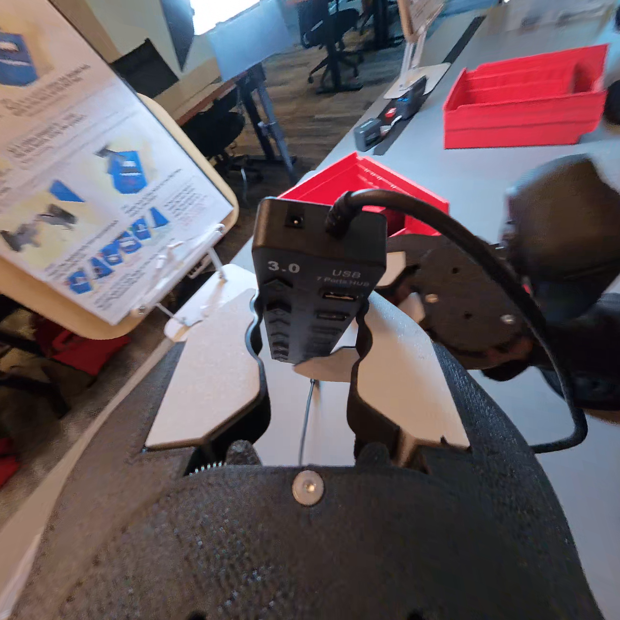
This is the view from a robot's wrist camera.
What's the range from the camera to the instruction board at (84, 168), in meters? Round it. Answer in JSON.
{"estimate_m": 0.36}
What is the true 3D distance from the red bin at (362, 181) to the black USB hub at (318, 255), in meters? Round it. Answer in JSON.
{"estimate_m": 0.61}
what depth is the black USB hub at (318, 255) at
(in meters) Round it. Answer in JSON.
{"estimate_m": 0.08}
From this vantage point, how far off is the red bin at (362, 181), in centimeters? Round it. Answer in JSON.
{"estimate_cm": 61}
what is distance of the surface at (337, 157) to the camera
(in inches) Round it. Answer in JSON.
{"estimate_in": 33}
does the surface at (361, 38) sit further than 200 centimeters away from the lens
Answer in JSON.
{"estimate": true}
